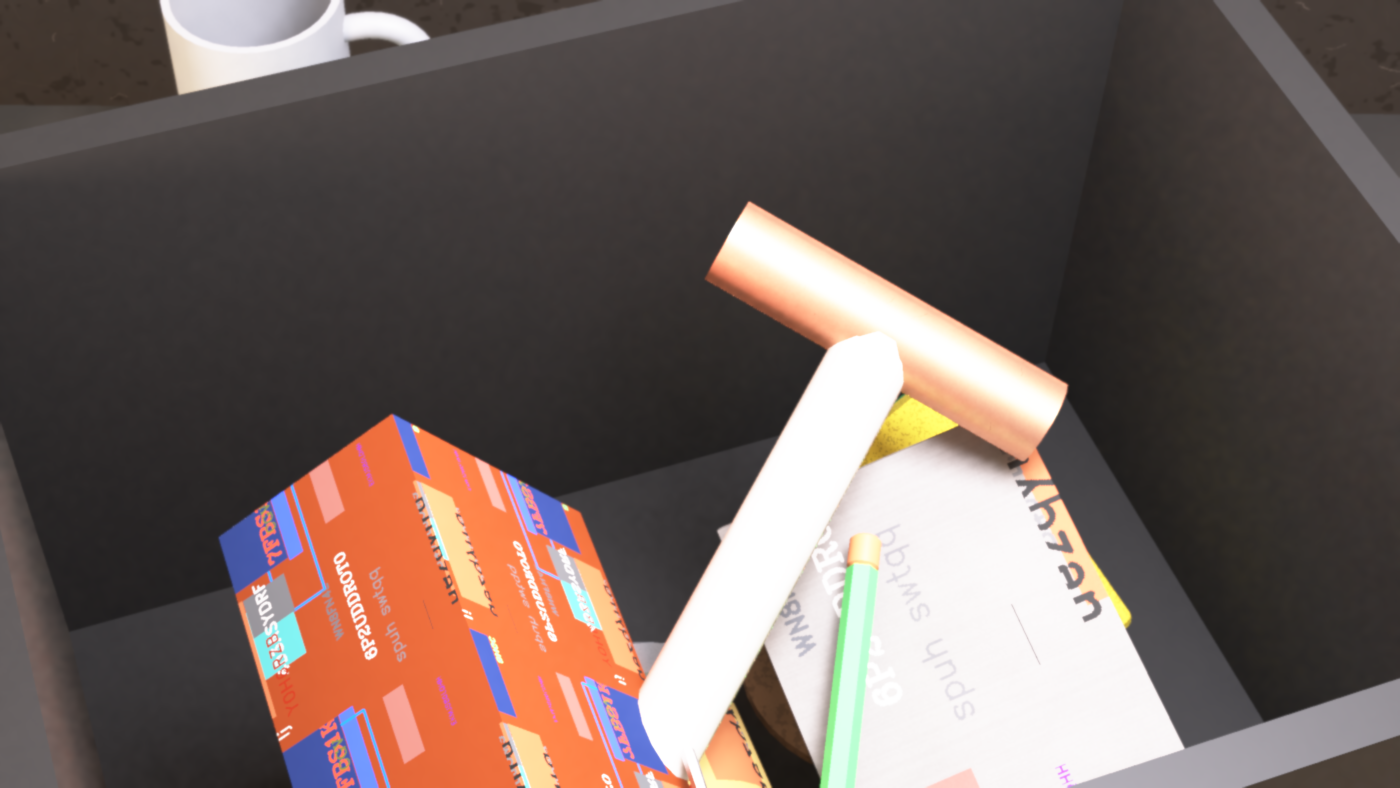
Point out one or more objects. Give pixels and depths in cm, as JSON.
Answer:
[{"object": "hammer", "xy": [821, 451], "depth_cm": 67.2}]

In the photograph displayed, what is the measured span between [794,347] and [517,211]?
0.143 meters

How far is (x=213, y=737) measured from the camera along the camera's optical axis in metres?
0.772

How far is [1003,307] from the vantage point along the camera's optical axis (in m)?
0.851

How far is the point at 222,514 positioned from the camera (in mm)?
780

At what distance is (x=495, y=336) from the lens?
762 mm

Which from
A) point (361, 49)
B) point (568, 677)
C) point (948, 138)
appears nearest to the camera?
point (568, 677)

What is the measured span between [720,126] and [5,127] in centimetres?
37.7

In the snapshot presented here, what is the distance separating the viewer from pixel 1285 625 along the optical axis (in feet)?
2.472

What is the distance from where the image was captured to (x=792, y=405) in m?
0.850

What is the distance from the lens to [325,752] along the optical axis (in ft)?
1.969

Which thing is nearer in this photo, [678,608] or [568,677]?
[568,677]

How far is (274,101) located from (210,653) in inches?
8.87

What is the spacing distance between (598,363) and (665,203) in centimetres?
7.4

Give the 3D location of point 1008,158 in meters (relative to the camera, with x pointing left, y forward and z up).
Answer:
(-0.105, 0.788, 0.080)

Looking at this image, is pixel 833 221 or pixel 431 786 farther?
pixel 833 221

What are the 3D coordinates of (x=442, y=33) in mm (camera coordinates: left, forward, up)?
(130, 1165, 182)

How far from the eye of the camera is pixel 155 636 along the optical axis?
79.7cm
